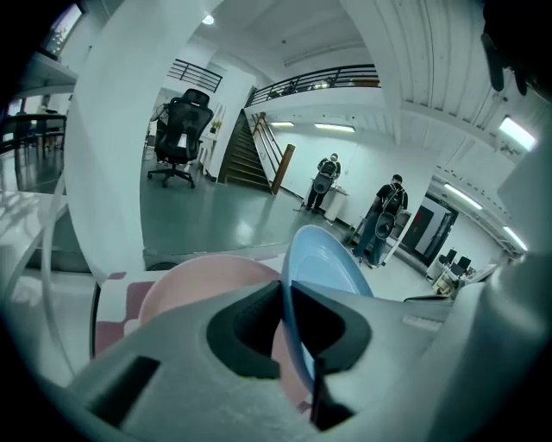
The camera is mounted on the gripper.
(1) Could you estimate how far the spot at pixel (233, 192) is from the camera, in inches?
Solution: roughly 81.4 inches
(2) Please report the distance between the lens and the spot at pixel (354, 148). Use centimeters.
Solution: roughly 295.6 centimeters
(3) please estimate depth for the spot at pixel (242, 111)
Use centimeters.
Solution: roughly 452.9 centimeters
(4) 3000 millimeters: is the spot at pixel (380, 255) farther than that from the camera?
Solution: no
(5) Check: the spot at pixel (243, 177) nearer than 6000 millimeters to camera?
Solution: yes
